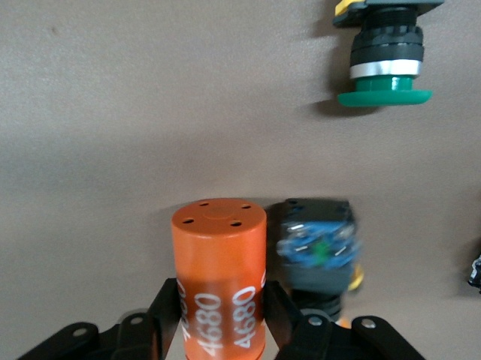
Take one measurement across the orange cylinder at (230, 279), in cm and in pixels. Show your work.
Physical span ~ 4.1 cm
Endpoints: (177, 279), (264, 279)
Span in the image = 264 - 177 = 87 px
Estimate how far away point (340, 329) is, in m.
0.106
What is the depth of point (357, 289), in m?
0.181
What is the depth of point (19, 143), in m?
0.141
